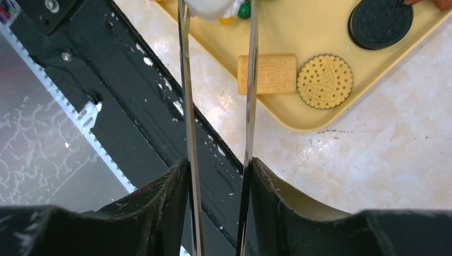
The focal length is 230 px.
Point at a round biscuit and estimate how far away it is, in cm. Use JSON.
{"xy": [324, 81], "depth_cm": 21.0}
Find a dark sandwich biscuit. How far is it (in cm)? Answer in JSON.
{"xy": [380, 23], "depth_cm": 18.8}
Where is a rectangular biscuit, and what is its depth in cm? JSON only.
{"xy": [274, 73], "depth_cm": 21.2}
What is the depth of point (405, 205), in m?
0.225
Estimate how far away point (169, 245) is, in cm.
8.3
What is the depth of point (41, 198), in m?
0.308
